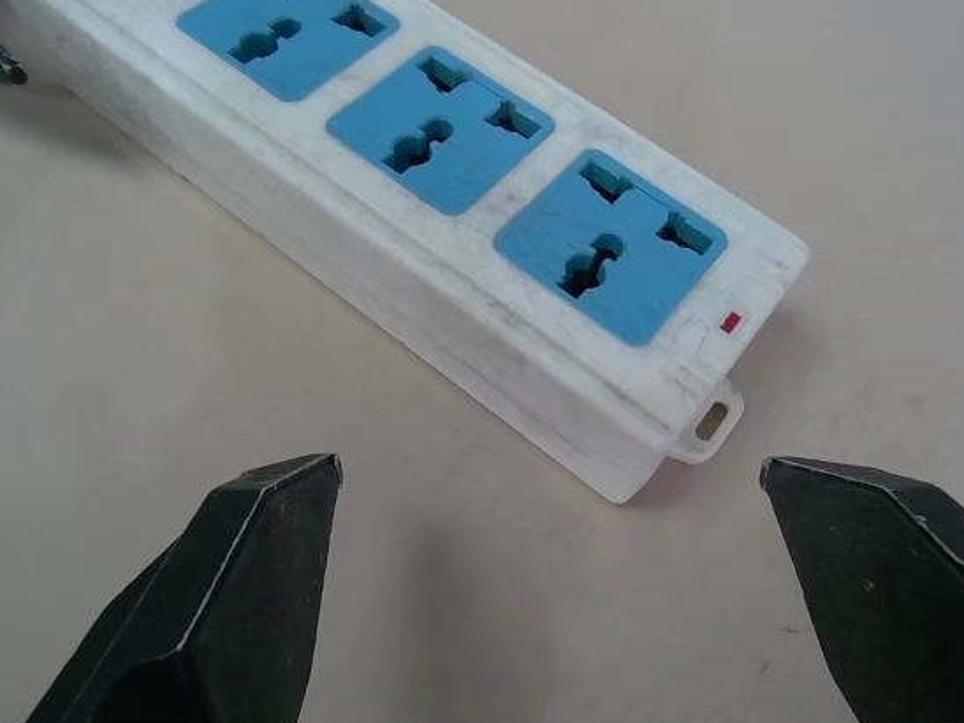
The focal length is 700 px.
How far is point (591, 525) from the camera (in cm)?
14.4
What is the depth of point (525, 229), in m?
0.13
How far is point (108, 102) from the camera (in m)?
0.16
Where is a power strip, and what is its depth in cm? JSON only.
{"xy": [555, 261], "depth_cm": 12.9}
